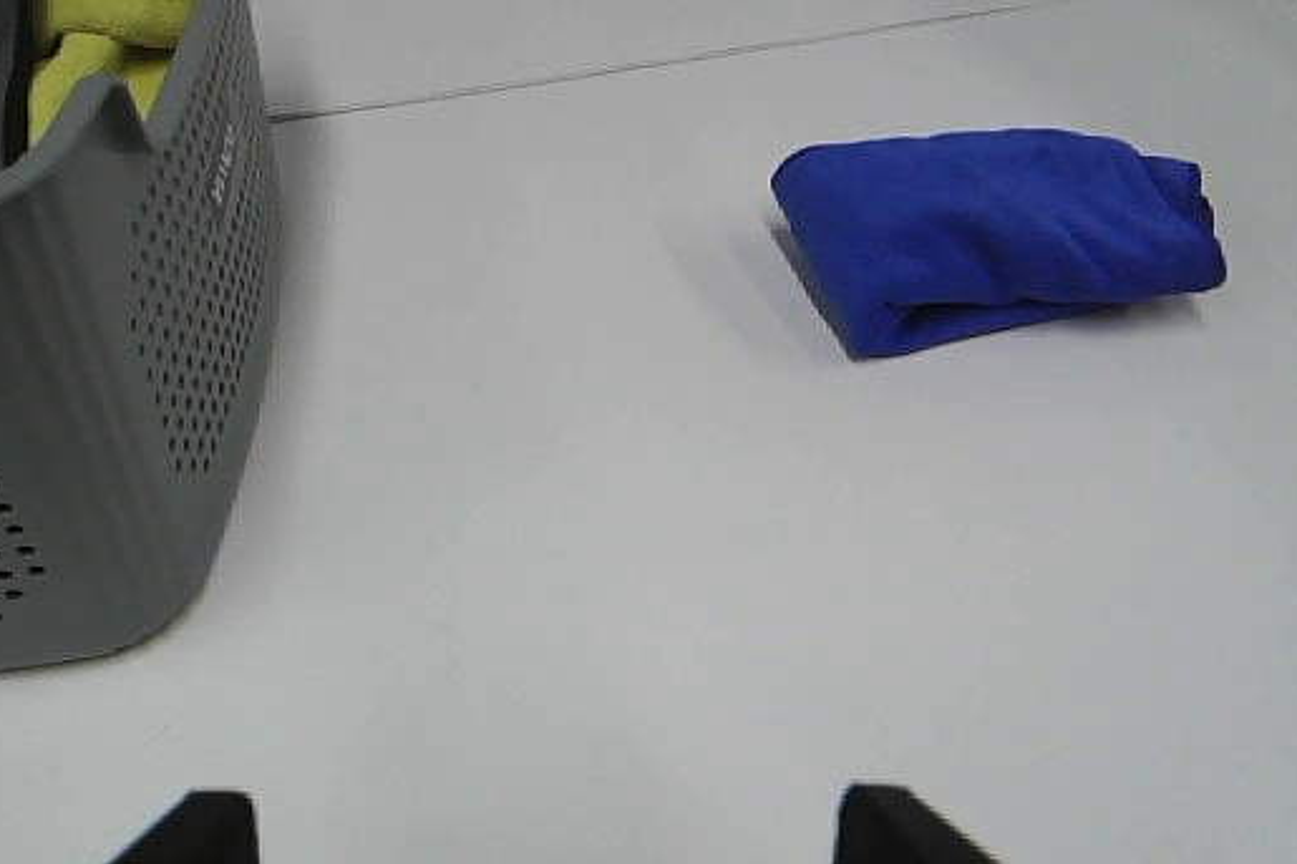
At full length, the towel at <945, 238> measures close to 0.18 m.
For the towel at <945, 238>, the width is 0.09 m.
The depth of the towel at <945, 238> is 0.53 m.
Measured from the camera, the grey perforated basket at <33, 351> is 0.34 m away.
